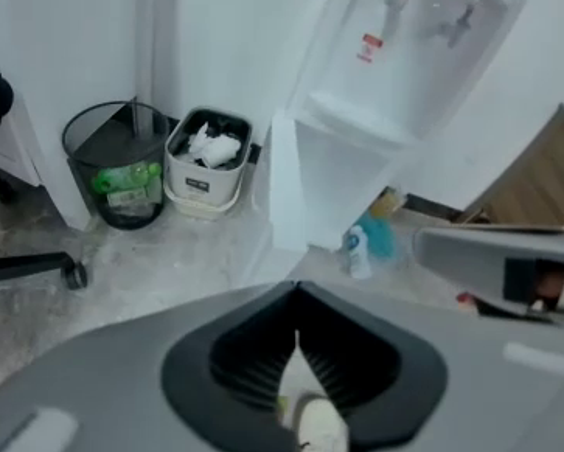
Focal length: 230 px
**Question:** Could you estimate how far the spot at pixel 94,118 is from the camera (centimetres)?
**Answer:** About 44.5 centimetres.

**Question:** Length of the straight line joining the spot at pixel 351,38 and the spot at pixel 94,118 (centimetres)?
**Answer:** ~60.5 centimetres

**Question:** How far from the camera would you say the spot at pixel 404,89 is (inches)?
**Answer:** Looks like 13.1 inches.

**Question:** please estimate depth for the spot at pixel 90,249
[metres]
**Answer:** About 0.524 metres from the camera.

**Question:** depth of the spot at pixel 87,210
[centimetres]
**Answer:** I'd say 52.9 centimetres.

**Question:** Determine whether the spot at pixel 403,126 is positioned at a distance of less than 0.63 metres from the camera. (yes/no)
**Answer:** yes

